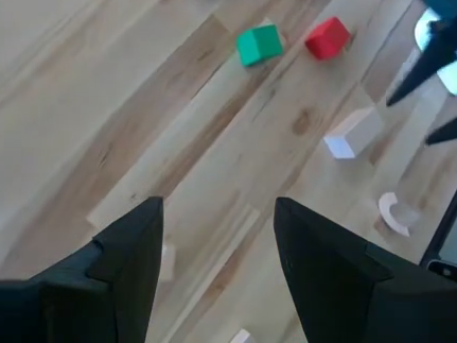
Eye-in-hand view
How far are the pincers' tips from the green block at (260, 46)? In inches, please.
10.4
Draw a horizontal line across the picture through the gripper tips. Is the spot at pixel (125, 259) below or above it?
below
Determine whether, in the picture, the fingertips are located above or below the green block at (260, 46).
below
